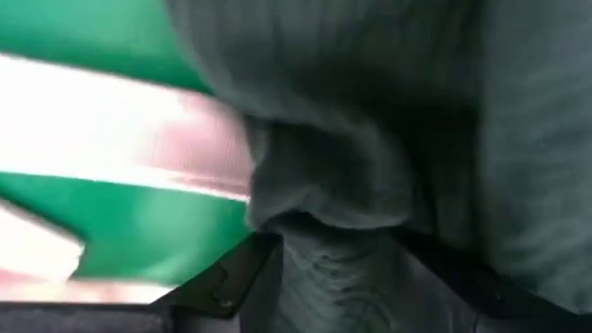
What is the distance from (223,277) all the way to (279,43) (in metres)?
0.06

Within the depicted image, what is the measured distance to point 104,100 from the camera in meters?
0.10

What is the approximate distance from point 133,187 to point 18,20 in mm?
63

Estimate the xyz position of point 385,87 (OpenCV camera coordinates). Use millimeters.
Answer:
(24, -22, 96)

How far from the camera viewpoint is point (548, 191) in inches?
3.27

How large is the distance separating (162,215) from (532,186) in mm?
126

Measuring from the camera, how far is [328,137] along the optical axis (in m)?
0.10

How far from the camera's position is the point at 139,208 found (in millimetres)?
138

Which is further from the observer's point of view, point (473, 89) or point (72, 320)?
point (473, 89)

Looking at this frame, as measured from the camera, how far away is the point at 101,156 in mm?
112

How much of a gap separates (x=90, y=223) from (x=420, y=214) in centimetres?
12.9

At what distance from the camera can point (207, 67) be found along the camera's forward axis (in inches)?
3.84

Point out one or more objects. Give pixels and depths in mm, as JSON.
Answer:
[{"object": "cloth", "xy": [319, 181], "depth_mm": 100}, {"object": "dark green garment", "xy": [330, 267], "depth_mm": 111}]

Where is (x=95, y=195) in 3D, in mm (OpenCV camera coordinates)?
(-78, 11, 133)

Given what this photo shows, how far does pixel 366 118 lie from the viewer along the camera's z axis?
0.10 meters

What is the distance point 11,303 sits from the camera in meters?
0.04

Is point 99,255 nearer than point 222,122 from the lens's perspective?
No

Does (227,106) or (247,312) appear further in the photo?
(227,106)
